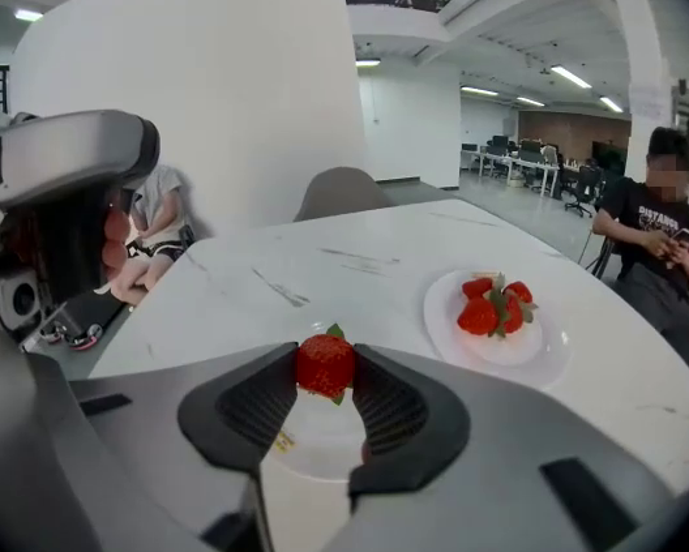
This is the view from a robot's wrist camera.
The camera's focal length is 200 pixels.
(1) What's the camera's distance to the surface at (413,240), in cm? Number only.
Solution: 31.6
(2) Guess how far the white plate at (446,313) is from the lens. I need it in cm. Number only.
Solution: 18.5
